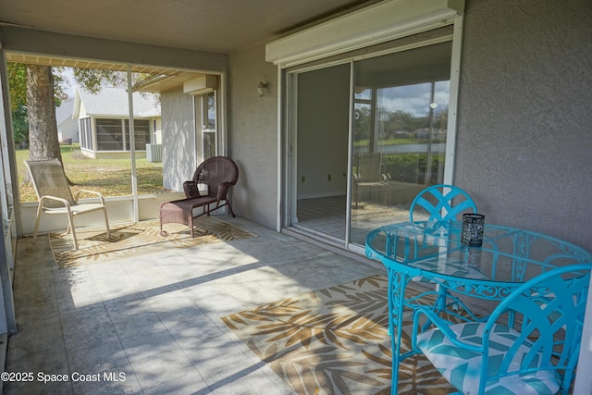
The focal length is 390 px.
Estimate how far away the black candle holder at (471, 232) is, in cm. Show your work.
Edge pixels: (472, 213), (472, 246)
Physical span ≈ 18.7 cm
Span in pixels = 246 - 213 = 33 px
Distance = focal length × physical span / span in pixels = 390 × 18.7 / 33 = 221.0 cm
